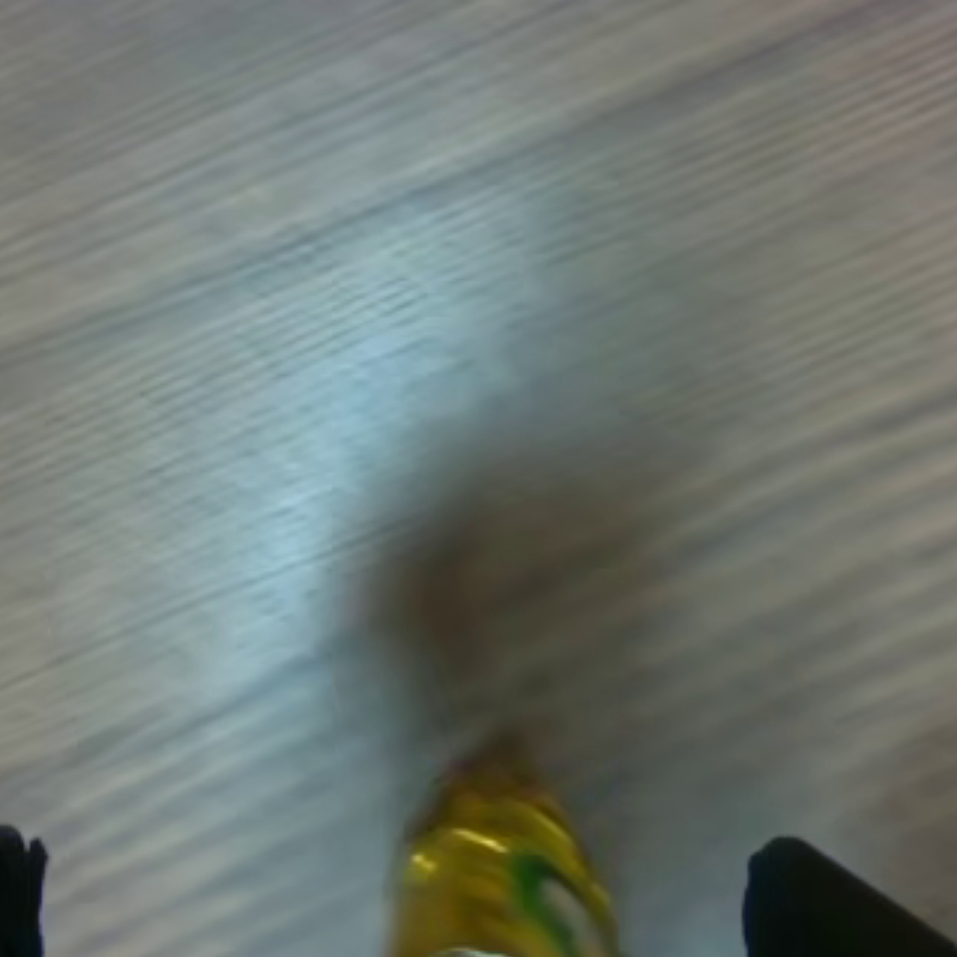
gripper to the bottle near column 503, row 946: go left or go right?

right

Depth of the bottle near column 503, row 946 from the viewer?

around 17.4 cm

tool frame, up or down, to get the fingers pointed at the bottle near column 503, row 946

down

